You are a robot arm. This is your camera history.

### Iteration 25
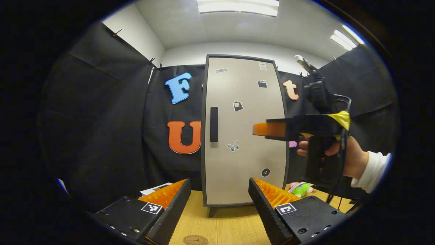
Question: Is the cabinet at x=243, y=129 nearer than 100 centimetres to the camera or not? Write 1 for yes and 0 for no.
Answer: 1


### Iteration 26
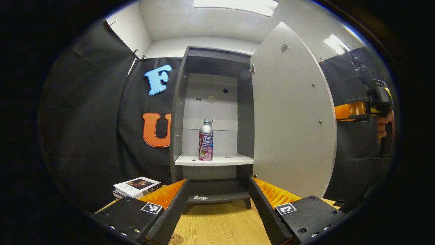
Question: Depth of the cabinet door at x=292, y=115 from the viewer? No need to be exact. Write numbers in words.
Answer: Thirty centimetres.

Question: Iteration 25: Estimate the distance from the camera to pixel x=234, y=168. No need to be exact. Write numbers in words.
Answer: Forty-three centimetres.

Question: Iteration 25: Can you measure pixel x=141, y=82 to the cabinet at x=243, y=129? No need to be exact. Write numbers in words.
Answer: One hundred centimetres.

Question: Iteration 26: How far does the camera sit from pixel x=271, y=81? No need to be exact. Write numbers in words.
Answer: Forty centimetres.

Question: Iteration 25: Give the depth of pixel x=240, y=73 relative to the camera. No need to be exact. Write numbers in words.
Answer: Fifty-one centimetres.

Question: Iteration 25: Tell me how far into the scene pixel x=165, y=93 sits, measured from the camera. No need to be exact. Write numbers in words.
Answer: Ninety-nine centimetres.

